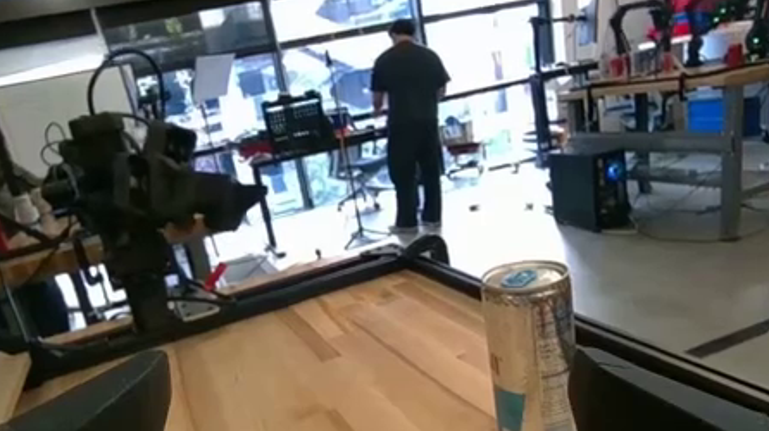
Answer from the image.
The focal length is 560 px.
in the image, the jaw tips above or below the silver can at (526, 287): below
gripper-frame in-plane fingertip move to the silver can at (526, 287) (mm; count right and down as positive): 104, 56
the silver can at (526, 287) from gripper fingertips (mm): 240
